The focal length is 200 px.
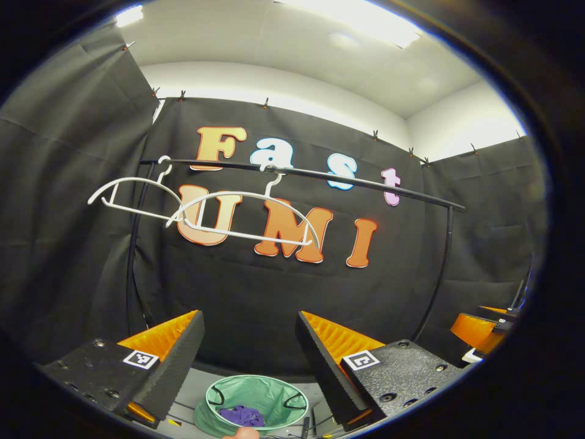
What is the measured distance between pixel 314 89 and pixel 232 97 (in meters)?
1.03

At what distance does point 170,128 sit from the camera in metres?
0.86

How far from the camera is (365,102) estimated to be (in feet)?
5.21

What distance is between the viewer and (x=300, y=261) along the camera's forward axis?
948 mm

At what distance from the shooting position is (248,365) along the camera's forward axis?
0.88 m

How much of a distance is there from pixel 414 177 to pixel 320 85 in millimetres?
1418

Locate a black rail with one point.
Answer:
(303,174)

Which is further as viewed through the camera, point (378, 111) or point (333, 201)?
point (378, 111)

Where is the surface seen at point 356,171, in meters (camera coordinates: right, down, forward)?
(0.385, -0.312, 1.072)

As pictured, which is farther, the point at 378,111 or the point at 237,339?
the point at 378,111

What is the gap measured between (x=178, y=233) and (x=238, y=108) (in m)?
0.88

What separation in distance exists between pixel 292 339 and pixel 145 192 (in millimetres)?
1087

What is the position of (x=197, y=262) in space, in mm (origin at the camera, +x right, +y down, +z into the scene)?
(-471, 248, 869)

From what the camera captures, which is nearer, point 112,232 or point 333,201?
point 112,232

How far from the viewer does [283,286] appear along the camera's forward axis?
0.92 meters

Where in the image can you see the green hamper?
(230, 390)

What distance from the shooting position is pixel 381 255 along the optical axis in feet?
3.29

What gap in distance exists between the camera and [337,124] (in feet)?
3.60

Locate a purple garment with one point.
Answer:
(242,416)

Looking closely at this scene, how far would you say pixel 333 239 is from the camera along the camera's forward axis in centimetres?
99.6
